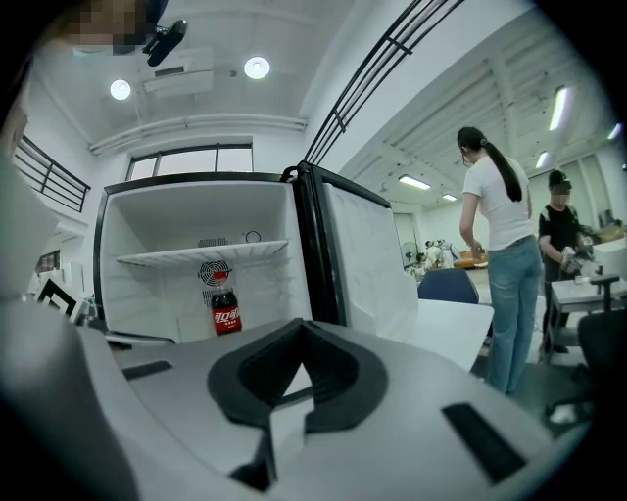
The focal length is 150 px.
the spot at pixel x=217, y=267 distance from viewpoint = 0.38 meters
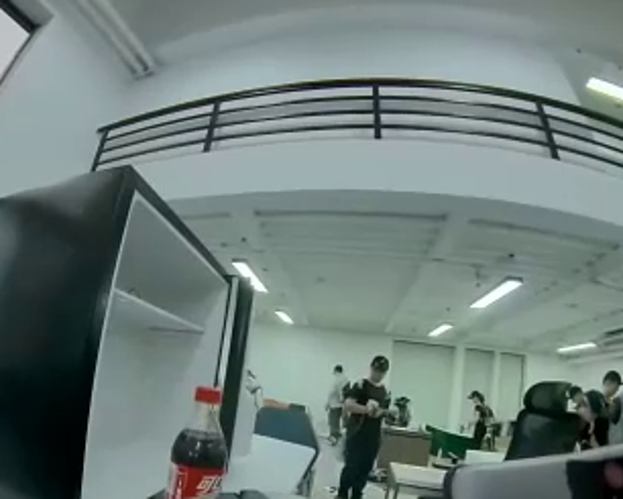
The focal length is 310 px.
the spot at pixel x=292, y=225 distance from viewpoint = 3.51 meters
